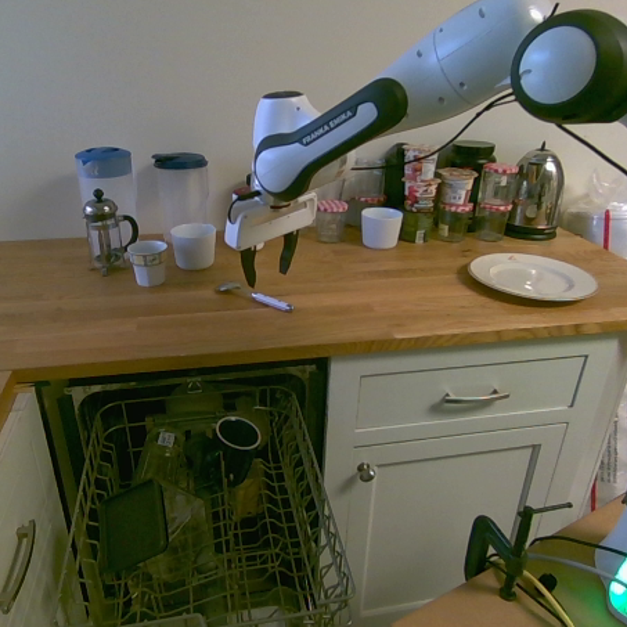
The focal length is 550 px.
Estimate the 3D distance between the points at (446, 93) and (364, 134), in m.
0.107
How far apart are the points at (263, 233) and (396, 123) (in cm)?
34.8
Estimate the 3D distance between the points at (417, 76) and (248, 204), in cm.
36.3
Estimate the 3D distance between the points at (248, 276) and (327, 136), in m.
0.366
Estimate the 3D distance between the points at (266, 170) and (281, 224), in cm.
21.5
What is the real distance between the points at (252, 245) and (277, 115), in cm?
23.1
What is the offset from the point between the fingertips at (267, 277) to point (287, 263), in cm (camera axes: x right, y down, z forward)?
3.8, -2.7, 0.5
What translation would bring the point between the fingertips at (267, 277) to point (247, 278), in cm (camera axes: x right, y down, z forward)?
-3.9, 0.4, -3.2
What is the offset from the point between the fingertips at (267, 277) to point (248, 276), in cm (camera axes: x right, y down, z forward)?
-3.7, -0.1, -4.1
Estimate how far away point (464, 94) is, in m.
0.673
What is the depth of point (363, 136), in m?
0.711
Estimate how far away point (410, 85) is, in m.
0.676
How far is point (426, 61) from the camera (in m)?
0.663
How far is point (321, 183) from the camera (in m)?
0.842
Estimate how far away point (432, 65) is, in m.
0.659
